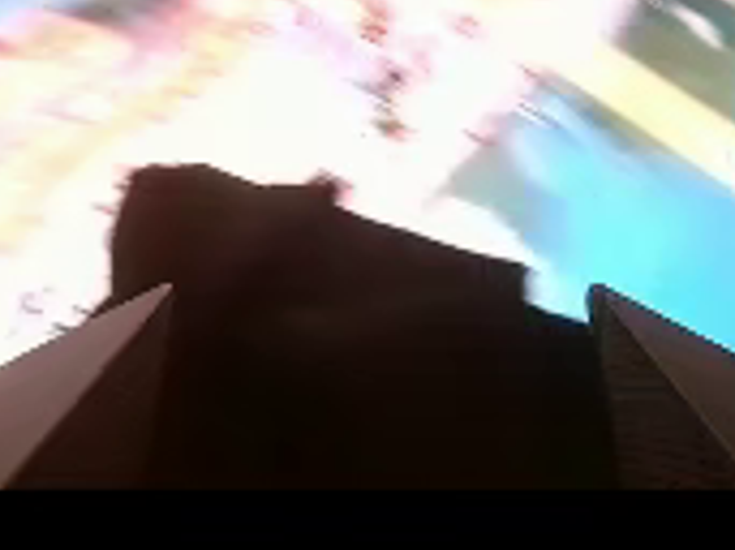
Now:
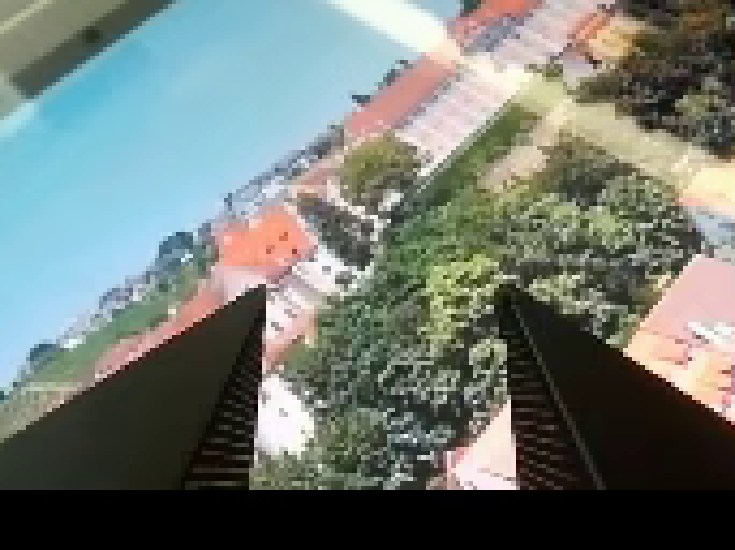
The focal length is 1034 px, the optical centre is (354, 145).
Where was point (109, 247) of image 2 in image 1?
out of view
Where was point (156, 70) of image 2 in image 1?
out of view
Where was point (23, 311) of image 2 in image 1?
out of view
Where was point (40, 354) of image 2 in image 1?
out of view
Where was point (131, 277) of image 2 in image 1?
out of view
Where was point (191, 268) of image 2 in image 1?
out of view
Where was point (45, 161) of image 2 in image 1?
out of view
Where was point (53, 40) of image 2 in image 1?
out of view
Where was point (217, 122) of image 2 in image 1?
out of view
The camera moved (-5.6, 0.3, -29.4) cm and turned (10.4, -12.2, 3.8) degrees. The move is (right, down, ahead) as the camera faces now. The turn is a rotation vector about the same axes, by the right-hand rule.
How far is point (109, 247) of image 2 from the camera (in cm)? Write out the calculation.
In image 1: out of view, so can't triangulate
Depth ≈ 76.8 cm
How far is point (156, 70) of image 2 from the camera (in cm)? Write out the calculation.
In image 1: out of view, so can't triangulate
Depth ≈ 89.2 cm
